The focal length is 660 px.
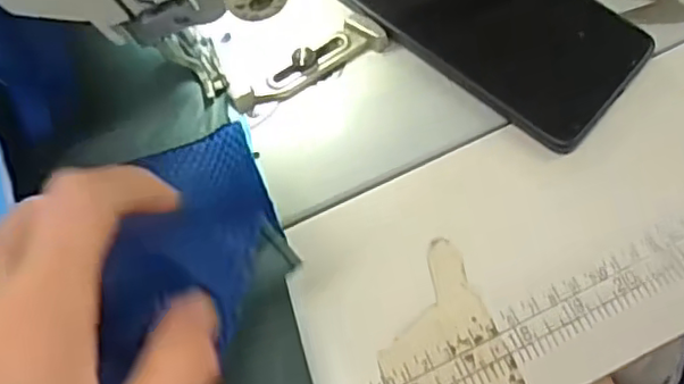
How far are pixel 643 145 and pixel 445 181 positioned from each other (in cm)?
9.6

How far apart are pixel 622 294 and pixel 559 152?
72 mm

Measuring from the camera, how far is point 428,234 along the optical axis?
0.297 metres

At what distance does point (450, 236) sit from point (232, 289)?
0.339 feet

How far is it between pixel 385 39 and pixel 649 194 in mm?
149

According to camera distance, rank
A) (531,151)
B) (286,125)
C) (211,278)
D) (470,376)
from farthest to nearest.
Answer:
(286,125) → (531,151) → (470,376) → (211,278)

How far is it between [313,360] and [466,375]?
0.210 feet

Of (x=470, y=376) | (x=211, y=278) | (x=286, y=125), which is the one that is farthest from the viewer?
(x=286, y=125)

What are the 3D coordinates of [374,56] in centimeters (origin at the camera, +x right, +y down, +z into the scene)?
(1.7, -6.8, 33.6)

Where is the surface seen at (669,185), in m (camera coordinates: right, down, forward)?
(0.149, -0.003, 0.282)

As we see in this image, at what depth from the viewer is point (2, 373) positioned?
0.190 metres

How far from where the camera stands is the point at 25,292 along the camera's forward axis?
0.643 feet

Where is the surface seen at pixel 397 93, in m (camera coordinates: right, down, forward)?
(0.028, -0.049, 0.330)

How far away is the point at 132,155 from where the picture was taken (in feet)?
1.043

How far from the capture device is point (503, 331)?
27.4 cm

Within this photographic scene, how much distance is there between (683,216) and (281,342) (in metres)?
0.185

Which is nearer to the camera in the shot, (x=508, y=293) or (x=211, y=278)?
(x=211, y=278)

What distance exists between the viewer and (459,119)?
316 millimetres

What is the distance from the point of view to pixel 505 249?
0.941 ft

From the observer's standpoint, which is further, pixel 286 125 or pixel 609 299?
pixel 286 125

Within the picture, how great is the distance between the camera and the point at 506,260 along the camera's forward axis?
285mm

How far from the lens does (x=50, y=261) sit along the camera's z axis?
20.0cm

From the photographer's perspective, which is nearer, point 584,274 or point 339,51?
point 584,274
